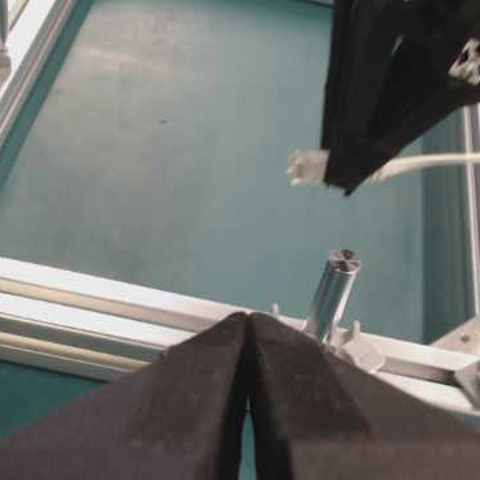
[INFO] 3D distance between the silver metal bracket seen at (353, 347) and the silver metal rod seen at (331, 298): 36 mm
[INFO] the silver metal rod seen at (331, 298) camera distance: 312 mm
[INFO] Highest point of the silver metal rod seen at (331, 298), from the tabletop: 77 mm
